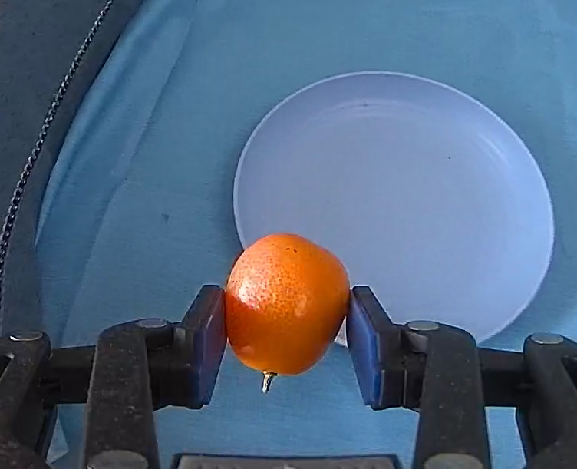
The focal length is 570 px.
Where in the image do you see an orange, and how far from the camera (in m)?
(287, 303), 0.136 m

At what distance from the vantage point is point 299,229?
338 millimetres

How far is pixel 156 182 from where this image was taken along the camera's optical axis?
35.8 centimetres

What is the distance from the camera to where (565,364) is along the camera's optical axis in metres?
0.09

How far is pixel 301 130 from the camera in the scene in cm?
36.3

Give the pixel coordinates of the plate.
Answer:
[394, 140]

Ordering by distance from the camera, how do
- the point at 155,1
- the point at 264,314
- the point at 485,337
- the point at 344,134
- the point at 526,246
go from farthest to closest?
the point at 155,1, the point at 344,134, the point at 526,246, the point at 485,337, the point at 264,314

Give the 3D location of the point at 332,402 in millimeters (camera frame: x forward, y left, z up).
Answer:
(302, -24, -92)

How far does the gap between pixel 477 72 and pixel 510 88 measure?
0.03m

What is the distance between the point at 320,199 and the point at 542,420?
0.900ft

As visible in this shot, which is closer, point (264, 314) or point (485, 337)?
point (264, 314)

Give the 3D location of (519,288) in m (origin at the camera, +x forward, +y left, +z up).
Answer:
(0.315, -0.134, -0.034)

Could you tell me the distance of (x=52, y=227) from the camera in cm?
34.0

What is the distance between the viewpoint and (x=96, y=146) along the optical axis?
0.36 m

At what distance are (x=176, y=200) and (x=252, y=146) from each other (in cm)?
5.9

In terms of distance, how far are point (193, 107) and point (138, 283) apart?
133 mm

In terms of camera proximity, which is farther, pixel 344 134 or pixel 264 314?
pixel 344 134

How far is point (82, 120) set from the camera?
1.185ft

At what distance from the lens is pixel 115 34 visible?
0.40 m
